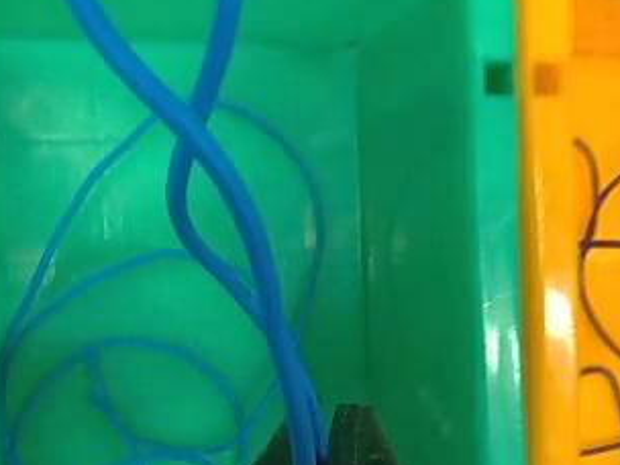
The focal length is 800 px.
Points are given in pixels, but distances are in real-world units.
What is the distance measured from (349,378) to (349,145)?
0.215 ft

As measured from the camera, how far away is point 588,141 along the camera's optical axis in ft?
0.792

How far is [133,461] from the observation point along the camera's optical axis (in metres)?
0.213

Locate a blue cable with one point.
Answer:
(202, 160)

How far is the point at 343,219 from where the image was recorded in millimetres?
227

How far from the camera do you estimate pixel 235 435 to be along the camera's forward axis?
0.717 ft

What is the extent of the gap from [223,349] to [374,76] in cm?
8.3

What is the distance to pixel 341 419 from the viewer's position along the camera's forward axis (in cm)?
13.3

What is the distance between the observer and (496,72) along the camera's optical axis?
0.158 m

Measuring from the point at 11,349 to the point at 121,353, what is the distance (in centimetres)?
2.7

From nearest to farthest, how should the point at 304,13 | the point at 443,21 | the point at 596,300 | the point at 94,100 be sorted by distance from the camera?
1. the point at 443,21
2. the point at 304,13
3. the point at 94,100
4. the point at 596,300

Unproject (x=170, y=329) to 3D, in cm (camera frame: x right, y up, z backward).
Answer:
(-3.7, -2.6, -21.6)

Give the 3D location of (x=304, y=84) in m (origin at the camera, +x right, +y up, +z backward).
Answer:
(-0.001, 0.040, -0.225)

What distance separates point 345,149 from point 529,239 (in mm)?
82

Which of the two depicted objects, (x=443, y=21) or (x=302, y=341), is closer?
(x=443, y=21)

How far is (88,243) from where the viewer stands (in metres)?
0.212

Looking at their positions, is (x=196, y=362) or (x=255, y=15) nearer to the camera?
(x=255, y=15)

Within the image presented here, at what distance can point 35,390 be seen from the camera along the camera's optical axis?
20.8cm
